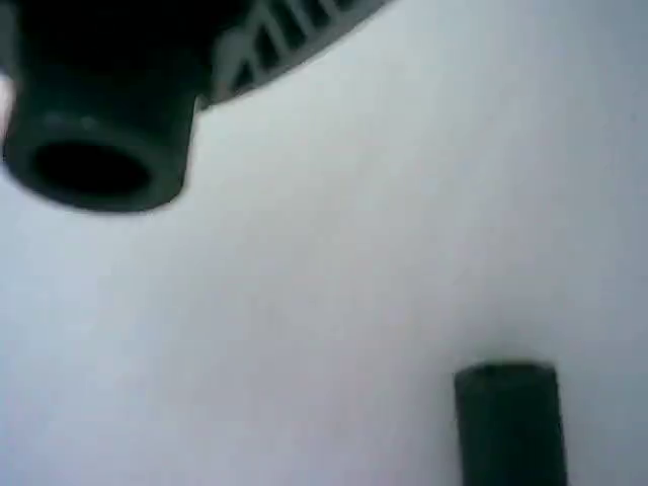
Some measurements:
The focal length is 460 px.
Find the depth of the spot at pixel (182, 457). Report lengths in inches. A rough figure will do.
8 inches
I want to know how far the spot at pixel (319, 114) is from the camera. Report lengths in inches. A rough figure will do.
9 inches
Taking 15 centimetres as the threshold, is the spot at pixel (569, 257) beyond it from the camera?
Yes
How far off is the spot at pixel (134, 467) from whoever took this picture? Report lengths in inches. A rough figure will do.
8 inches
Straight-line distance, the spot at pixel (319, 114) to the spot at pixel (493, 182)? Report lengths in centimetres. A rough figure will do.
9 centimetres
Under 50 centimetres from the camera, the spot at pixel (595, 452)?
Yes
